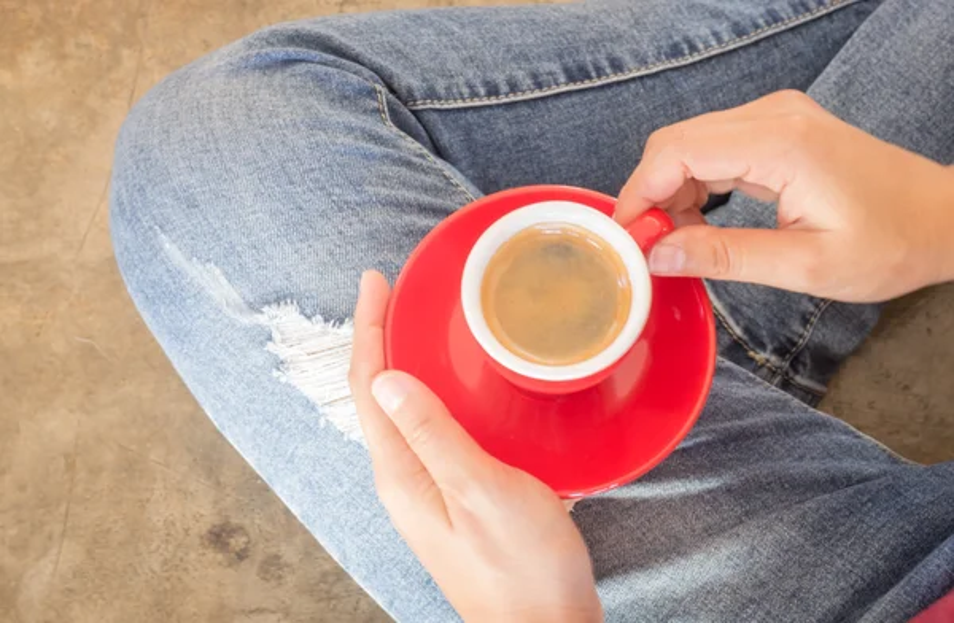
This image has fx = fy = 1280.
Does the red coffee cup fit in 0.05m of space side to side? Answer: No.
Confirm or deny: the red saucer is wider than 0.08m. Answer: Yes.
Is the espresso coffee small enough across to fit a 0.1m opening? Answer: Yes.
